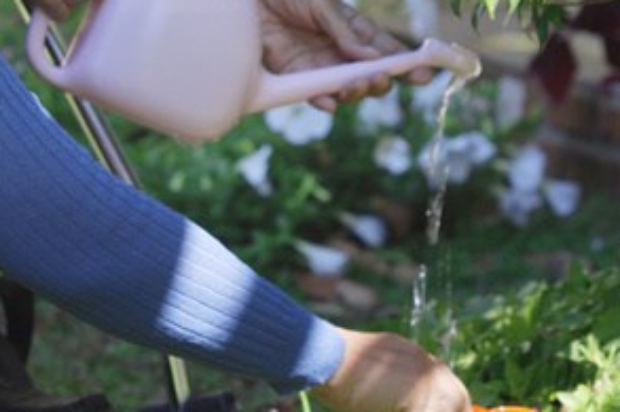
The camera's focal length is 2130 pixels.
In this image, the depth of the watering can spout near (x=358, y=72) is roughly 1.8 m.
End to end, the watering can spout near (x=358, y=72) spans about 0.2 m.
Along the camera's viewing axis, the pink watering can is 1.8 m out.
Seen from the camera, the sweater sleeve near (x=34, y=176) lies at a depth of 1.5 m.
